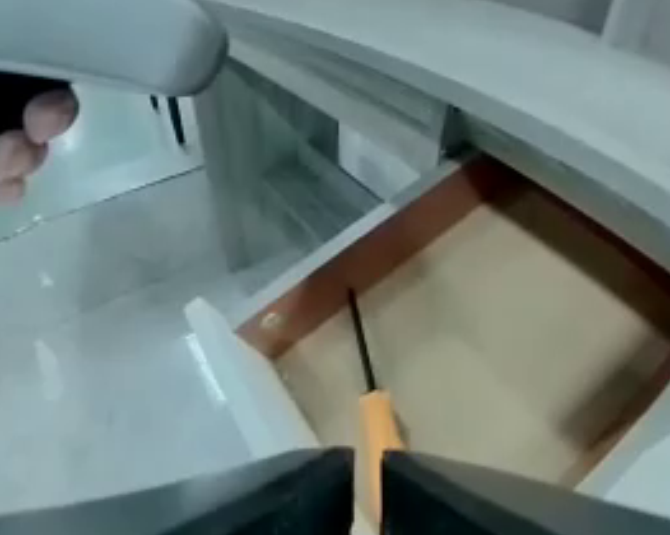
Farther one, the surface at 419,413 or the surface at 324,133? the surface at 324,133
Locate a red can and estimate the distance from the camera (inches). not visible
